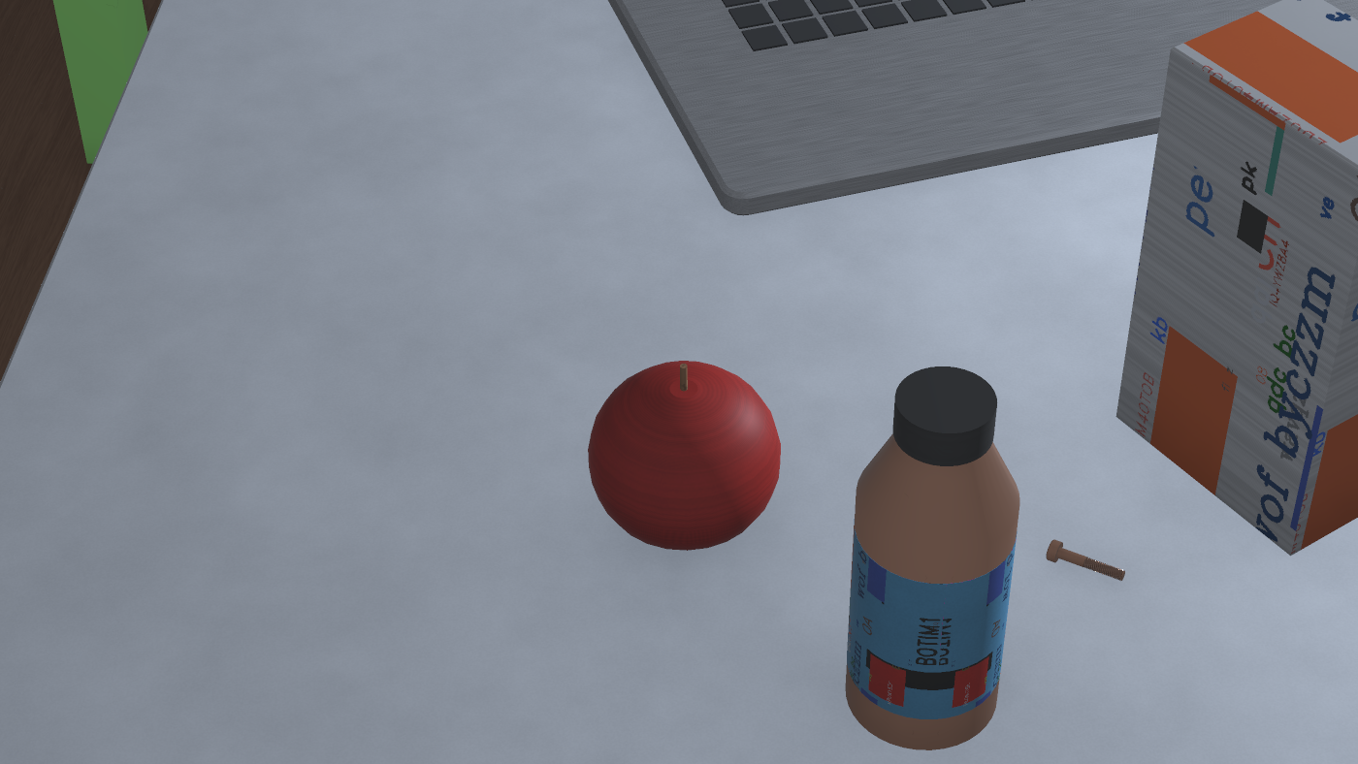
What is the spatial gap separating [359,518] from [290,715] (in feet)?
0.305

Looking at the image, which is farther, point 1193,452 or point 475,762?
point 1193,452

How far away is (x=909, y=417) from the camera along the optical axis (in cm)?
70.0

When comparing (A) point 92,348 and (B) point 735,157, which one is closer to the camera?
(A) point 92,348

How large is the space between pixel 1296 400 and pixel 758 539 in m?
0.190

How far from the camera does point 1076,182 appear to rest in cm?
100.3

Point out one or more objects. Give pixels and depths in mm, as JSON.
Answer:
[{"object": "bolt", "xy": [1082, 560], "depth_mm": 828}]

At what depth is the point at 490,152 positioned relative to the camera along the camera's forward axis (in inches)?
40.26

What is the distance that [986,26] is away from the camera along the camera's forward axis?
1071mm

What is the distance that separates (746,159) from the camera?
3.270 feet

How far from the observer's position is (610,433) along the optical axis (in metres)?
0.812

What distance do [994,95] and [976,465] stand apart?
0.357 metres

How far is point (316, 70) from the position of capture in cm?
107.1

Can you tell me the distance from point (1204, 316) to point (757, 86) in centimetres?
27.9

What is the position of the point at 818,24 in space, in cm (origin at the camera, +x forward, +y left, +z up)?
(107.2, -6.2, 16.0)

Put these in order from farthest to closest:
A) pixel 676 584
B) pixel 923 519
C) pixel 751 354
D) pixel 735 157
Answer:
pixel 735 157, pixel 751 354, pixel 676 584, pixel 923 519

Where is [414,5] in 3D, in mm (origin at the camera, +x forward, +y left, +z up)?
(1112, 122, 174)

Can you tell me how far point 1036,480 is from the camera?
2.842ft
